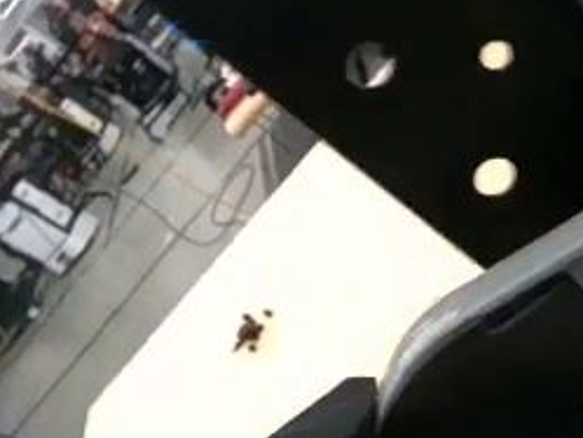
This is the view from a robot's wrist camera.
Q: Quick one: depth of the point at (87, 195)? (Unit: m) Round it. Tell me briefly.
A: Measured from the camera, the point at (87, 195) is 4.45 metres away.
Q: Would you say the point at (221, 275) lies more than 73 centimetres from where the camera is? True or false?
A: true
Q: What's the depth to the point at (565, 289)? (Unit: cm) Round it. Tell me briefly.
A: The estimated depth of the point at (565, 289) from the camera is 9 centimetres.
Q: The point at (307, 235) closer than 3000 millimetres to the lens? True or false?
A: true
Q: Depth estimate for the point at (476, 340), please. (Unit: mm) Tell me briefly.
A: From the lens, the point at (476, 340) is about 92 millimetres away.
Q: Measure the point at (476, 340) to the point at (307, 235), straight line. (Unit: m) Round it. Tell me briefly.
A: The point at (476, 340) and the point at (307, 235) are 1.13 metres apart.
